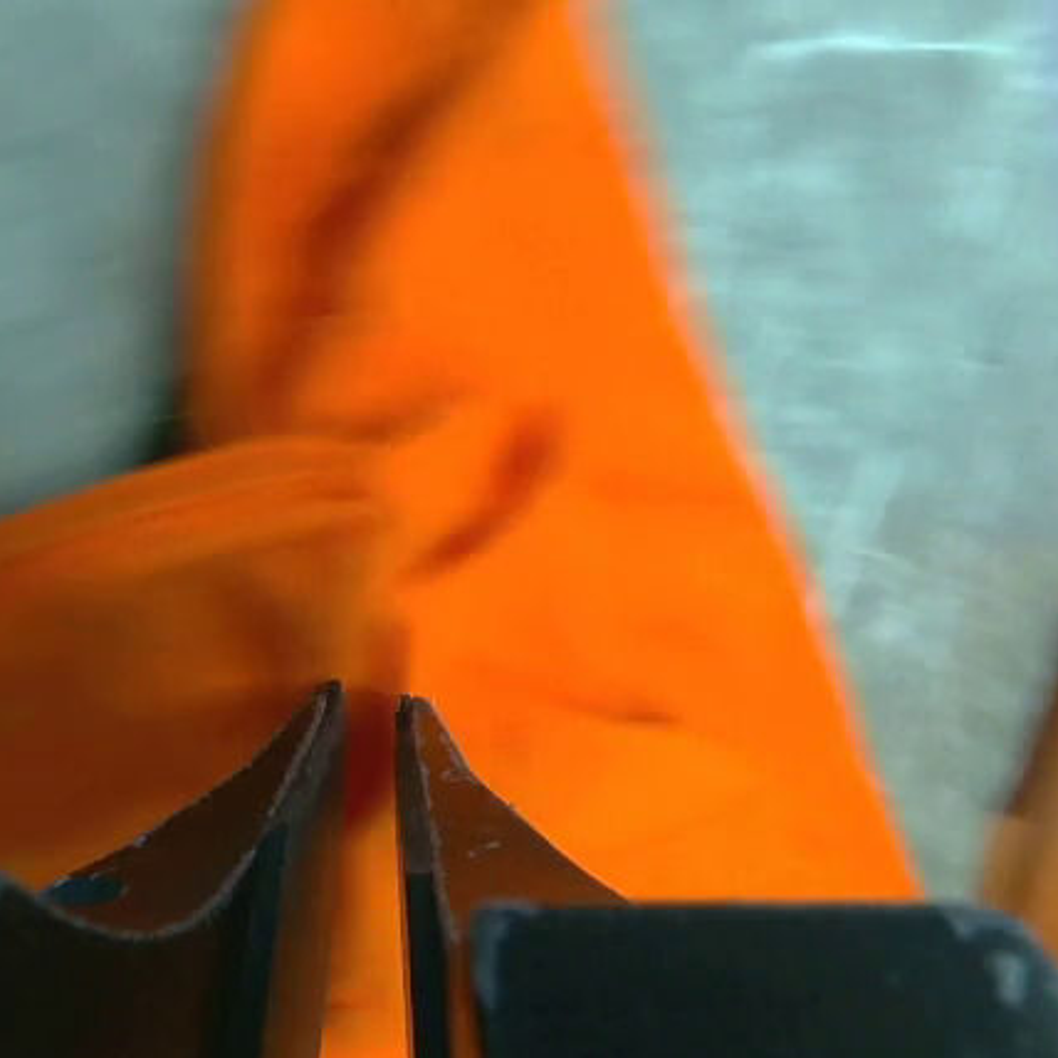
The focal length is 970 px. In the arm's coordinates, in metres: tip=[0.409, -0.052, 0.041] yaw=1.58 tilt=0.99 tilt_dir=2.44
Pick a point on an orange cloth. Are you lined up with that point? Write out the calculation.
Orange cloth: pixel (468, 488)
Spot straight below the gripper: (351, 708)
Offset right in the image ≈ 0.040 m
Offset up in the image ≈ 0.031 m
Image right, in the arm's axes = (cos(yaw), sin(yaw)) = (cos(1.58), sin(1.58)) = (-0.009, 1.000)
Image up, in the arm's axes = (-sin(yaw), cos(yaw)) = (-1.000, -0.009)
Move = offset right × image right + offset up × image up = 0.040 × (-0.009, 1.000) + 0.031 × (-1.000, -0.009) = (-0.031, 0.040) m
Goal = tip + move = (0.409, -0.052) + (-0.031, 0.040) = (0.378, -0.012) m
Distance to move = √((-0.031)² + 0.040²) = 0.051 m
Lined up (within 0.02 m)? 0.051 ≥ 0.02, so no
